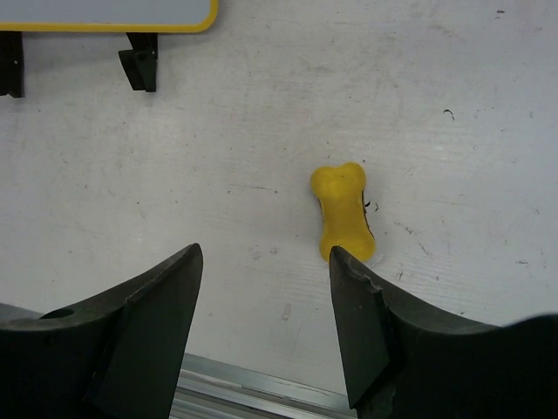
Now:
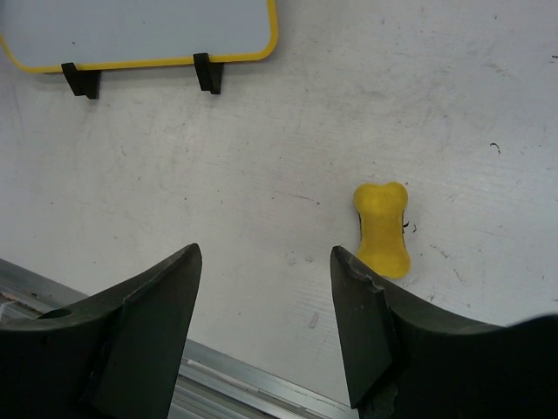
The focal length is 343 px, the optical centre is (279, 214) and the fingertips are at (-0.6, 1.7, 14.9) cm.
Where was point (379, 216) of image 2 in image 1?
[339, 199]
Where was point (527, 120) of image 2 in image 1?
[478, 81]
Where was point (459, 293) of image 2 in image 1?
[427, 267]
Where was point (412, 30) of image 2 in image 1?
out of view
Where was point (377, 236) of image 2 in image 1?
[339, 220]
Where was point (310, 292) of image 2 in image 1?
[279, 284]
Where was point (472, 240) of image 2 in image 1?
[435, 212]
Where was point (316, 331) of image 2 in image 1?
[289, 322]
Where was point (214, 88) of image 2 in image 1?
[147, 87]
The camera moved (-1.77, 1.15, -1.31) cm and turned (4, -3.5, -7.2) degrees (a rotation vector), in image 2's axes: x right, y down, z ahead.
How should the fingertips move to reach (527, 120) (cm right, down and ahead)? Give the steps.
Match in image 1: (478, 81)
Lens distortion: small, but the shift is too small to rely on once the turn is undone
Depth by eye ≈ 25.0 cm
Right of the camera ≈ 18.4 cm
Down from the camera ≈ -7.0 cm
Offset = (right, down, depth) - fingertips = (18.4, -7.0, 25.0) - (-0.6, 1.7, 14.9) = (19.0, -8.7, 10.1) cm
Between the fingers? no
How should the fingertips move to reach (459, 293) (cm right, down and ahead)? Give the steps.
Match in image 1: (427, 267)
Lens distortion: small
With the camera's turn undone = (427, 267) rotated by (-4, 3.5, 7.2) degrees = (445, 314)
Parallax in y = 314 - 293 = 21 px
Pixels from centre = 314 - 214 = 100 px
Depth = (focal length · move down - pixels from centre · move ahead) / parallax = (343 · 1.15 - 100 · (-1.31)) / 21 = (394.45 - (-131)) / 21 = 525.45 / 21 = 25.0 cm
Right of the camera ≈ 13.3 cm
Down from the camera ≈ 5.8 cm
Offset = (right, down, depth) - fingertips = (13.3, 5.8, 25.0) - (-0.6, 1.7, 14.9) = (13.9, 4.1, 10.1) cm
Between the fingers? no
